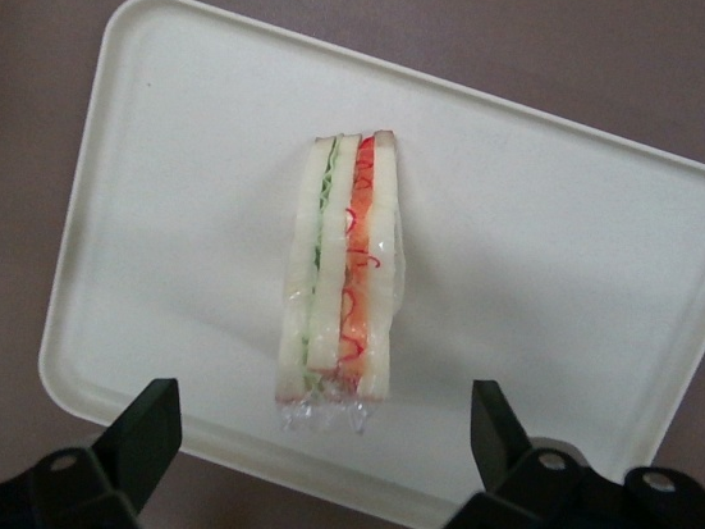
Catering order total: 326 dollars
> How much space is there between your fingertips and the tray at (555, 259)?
6.9 inches
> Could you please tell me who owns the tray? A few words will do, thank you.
Can't tell from the photo.
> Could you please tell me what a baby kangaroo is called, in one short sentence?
A baby kangaroo is called a joey.
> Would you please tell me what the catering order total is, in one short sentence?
The catering order total is 326 dollars.
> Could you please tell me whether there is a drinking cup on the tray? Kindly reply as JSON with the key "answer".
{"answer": "no"}
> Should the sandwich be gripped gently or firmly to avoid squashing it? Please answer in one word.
Gently
